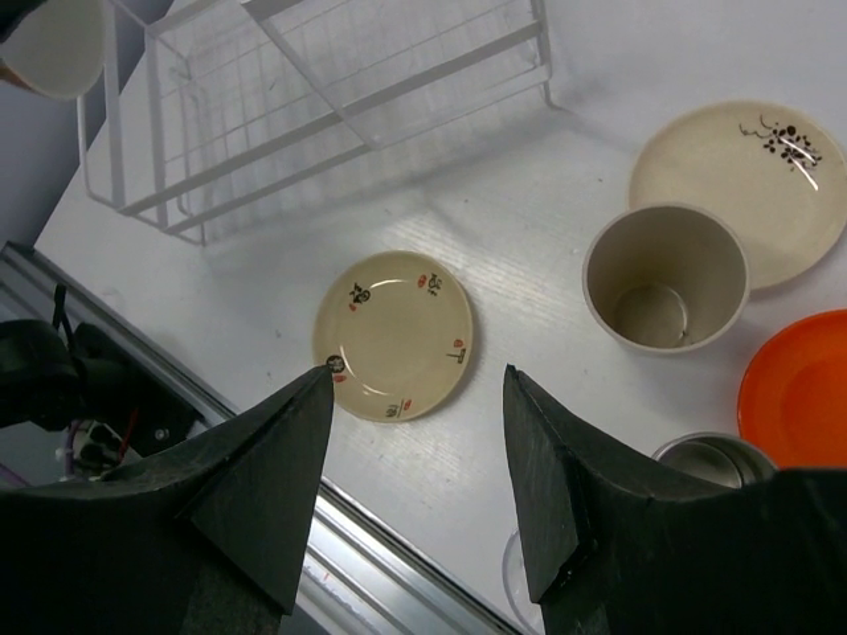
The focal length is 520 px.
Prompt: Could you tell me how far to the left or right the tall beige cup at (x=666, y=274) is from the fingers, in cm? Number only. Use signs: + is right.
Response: 17.6

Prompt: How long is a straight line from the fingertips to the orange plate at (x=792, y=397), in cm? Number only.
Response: 33.3

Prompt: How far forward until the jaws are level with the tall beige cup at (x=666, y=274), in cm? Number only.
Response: 19.0

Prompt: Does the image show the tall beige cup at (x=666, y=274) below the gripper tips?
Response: no

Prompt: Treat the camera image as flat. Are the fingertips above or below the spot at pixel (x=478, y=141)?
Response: below

